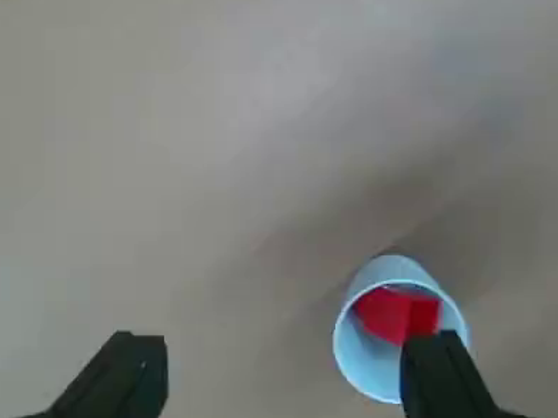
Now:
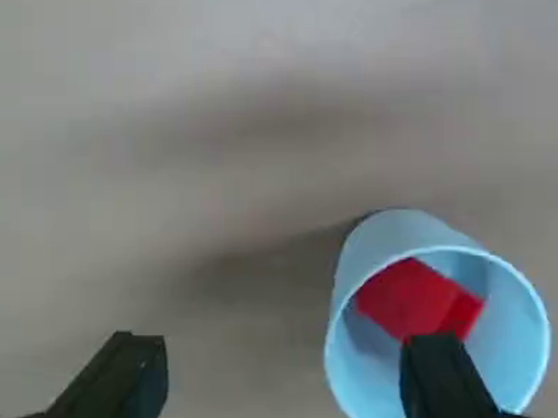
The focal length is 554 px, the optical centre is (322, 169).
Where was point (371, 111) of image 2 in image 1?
[333, 205]
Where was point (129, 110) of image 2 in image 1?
[195, 261]
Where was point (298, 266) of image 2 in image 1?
[330, 314]
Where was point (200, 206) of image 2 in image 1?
[257, 300]
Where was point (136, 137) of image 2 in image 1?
[205, 274]
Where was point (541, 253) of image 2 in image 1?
[482, 247]
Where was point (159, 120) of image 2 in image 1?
[214, 259]
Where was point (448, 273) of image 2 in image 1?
[423, 284]
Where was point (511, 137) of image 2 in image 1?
[427, 185]
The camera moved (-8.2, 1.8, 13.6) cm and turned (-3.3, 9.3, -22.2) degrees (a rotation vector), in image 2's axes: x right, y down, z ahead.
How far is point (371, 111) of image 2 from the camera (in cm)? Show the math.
Match in image 1: (333, 205)
Lens distortion: small
Corrected for the turn = (333, 205) rotated by (3.3, -9.3, 22.2) degrees = (236, 158)
Parallax in x = 236 − 371 = -135 px
Pixels from centre = 236 − 322 = -86 px
Depth = (focal length × move right − pixels from centre × move ahead) / parallax = (554 × (-8.2) − (-86) × 13.6) / (-135) = (-4542.8 − (-1169.6)) / (-135) = -3373.2 / (-135) = 25.0 cm
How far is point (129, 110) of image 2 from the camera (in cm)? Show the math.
Match in image 1: (195, 261)
Lens distortion: small
Corrected for the turn = (195, 261) rotated by (3.3, -9.3, 22.2) degrees = (78, 158)
Parallax in x = 78 − 129 = -51 px
Pixels from centre = 78 − 322 = -244 px
Depth = (focal length × move right − pixels from centre × move ahead) / parallax = (554 × (-8.2) − (-244) × 13.6) / (-51) = (-4542.8 − (-3318.4)) / (-51) = -1224.4 / (-51) = 24.0 cm
